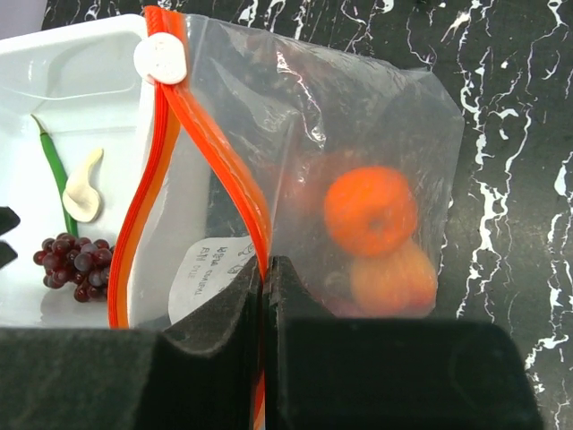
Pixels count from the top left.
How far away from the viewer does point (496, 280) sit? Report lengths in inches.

13.7 inches.

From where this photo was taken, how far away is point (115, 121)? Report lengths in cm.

53.9 centimeters.

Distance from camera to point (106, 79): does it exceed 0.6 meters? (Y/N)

N.

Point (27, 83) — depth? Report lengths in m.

0.498 meters.

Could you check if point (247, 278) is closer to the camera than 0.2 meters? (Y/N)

Y.

